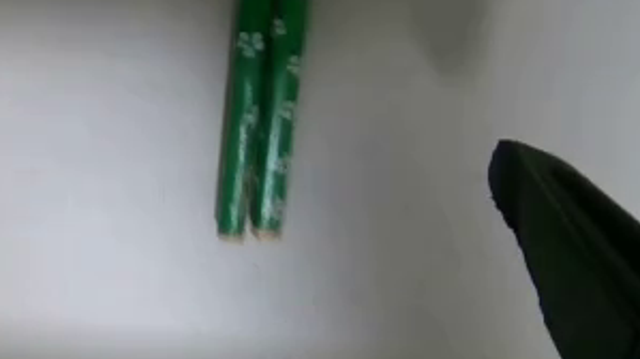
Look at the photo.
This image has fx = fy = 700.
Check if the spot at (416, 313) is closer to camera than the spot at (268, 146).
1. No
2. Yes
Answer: 1
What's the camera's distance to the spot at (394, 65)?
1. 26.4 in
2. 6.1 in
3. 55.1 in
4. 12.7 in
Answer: 2
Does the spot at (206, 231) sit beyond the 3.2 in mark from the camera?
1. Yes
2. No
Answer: 1
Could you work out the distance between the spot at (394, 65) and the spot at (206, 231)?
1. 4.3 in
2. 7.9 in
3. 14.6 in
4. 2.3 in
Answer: 4
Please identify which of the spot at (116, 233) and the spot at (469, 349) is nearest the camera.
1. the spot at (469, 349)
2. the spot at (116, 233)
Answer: 2
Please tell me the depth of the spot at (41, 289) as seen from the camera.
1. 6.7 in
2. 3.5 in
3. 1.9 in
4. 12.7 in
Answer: 1
